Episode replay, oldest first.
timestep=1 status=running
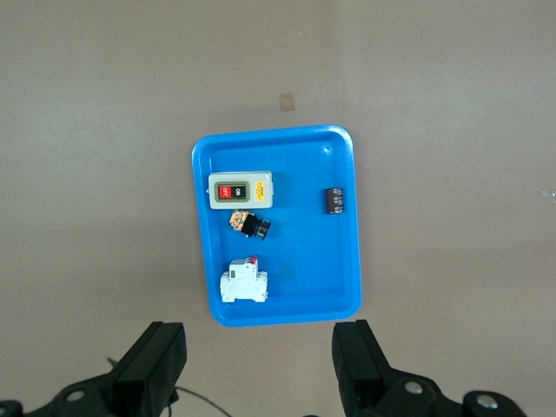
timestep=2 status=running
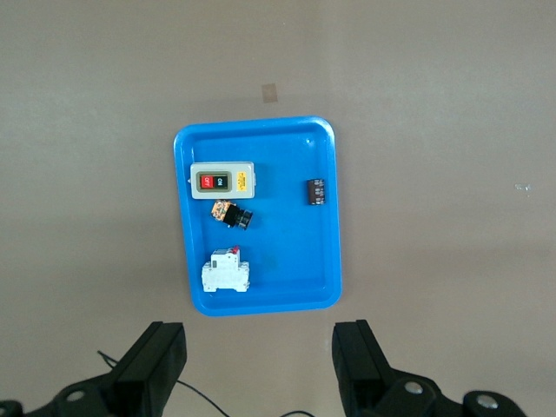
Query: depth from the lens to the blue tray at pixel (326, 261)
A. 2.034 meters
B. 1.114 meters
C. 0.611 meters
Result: C
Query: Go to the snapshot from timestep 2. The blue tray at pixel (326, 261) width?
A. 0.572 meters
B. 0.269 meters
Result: B
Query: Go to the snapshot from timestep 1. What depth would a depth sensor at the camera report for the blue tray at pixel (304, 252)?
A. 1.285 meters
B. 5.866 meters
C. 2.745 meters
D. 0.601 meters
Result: D
